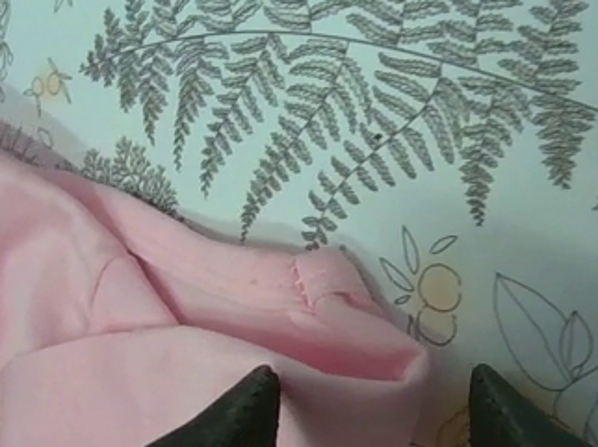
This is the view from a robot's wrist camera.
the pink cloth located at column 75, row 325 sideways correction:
left: 8.7 centimetres
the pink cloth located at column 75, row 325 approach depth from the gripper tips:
4.5 centimetres
